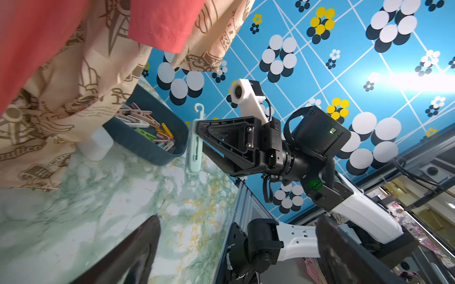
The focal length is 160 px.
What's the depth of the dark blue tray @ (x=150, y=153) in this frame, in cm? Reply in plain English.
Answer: Somewhere near 40 centimetres.
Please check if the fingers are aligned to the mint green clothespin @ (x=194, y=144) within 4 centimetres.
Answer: Nope.
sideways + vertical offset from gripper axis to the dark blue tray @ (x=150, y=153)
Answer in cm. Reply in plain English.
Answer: It's 21 centimetres to the left and 13 centimetres down in the gripper's frame.
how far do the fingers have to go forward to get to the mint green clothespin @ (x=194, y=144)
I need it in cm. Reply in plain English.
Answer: Something like 11 centimetres.
